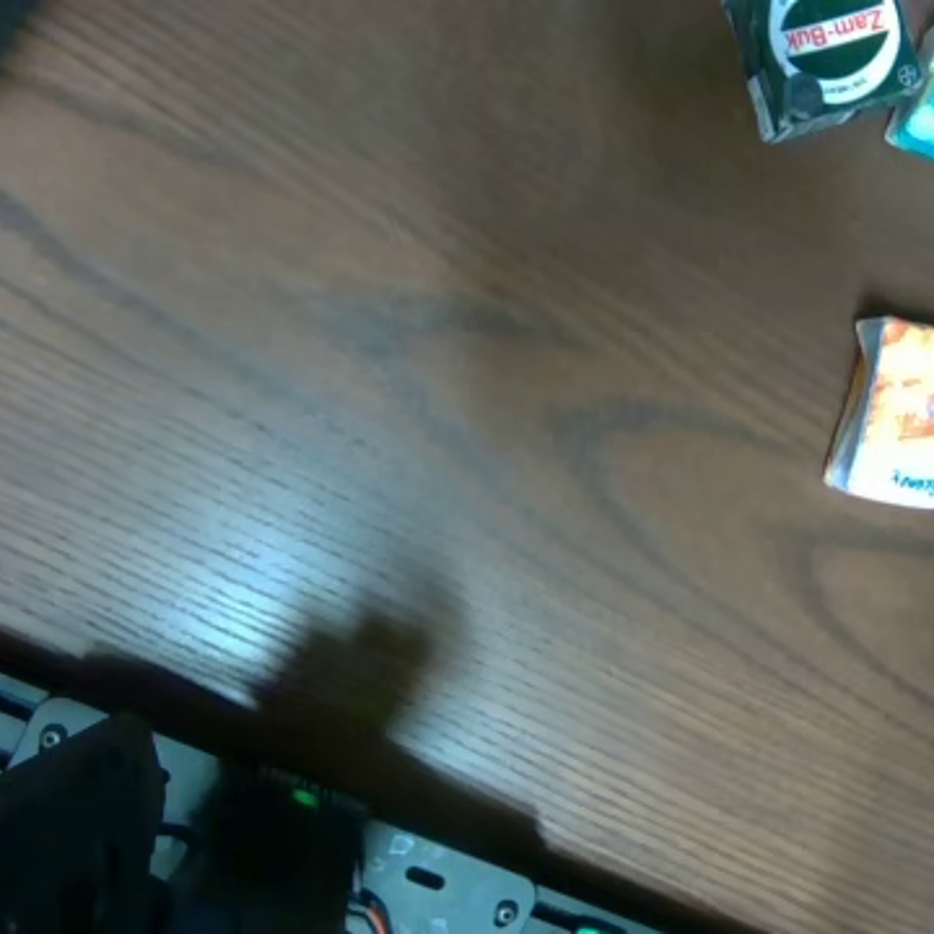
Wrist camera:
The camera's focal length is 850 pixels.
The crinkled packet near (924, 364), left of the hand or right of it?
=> Right
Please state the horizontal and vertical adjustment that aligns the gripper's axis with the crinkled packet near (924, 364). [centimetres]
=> Right: 14.7cm, then down: 3.8cm
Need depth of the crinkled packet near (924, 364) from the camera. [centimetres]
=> Around 33.6cm
